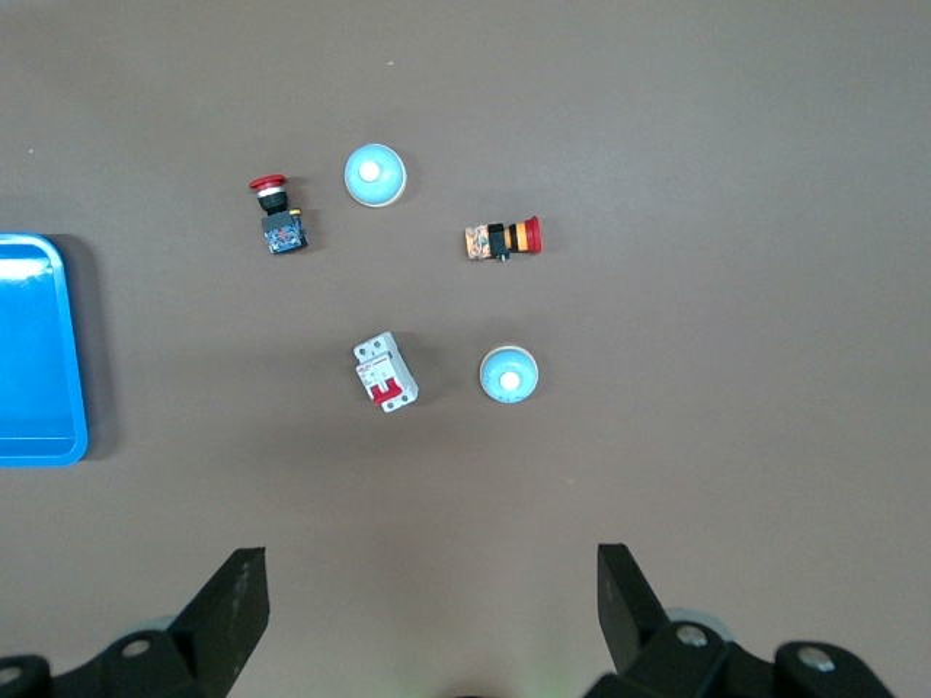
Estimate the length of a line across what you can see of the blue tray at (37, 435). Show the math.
Actual span ≈ 26.5 cm
Opposite edges: (44, 236), (44, 467)
Span in the image = 467 − 236 = 231 px
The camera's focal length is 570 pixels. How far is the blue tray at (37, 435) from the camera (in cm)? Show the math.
Depth = focal length × actual span ÷ span in the image = 570 × 26.5 ÷ 231 = 65.4 cm
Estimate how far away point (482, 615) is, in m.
0.685
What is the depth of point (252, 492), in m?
0.669
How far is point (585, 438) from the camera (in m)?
0.640
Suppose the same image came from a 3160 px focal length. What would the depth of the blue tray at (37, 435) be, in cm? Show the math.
Depth = focal length × actual span ÷ span in the image = 3160 × 26.5 ÷ 231 = 362.5 cm
